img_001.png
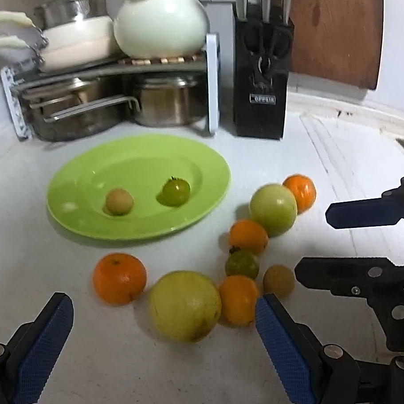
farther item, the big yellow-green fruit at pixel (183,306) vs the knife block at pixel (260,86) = knife block
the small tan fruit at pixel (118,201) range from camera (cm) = 27.7
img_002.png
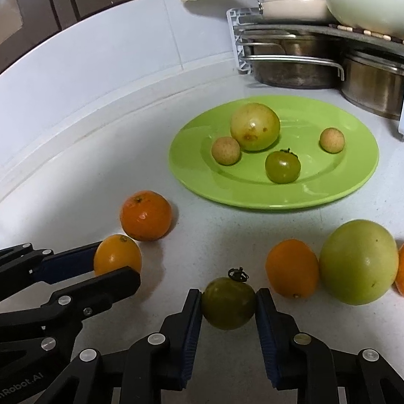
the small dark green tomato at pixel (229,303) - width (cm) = 2.8
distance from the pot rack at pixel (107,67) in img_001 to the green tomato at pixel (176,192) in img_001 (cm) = 26.2
